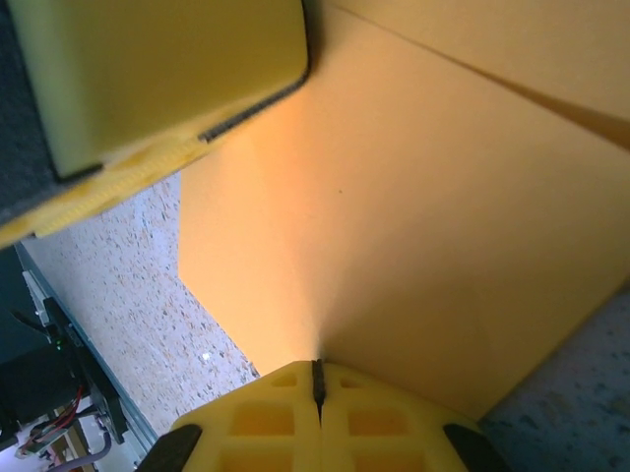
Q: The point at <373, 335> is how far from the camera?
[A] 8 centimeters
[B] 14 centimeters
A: A
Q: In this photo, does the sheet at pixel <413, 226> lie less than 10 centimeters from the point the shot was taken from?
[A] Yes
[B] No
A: A
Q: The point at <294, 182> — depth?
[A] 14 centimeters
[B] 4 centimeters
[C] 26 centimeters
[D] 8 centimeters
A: D
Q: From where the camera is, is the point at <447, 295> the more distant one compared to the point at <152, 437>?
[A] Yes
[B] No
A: B
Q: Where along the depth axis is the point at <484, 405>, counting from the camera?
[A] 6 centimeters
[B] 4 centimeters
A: A
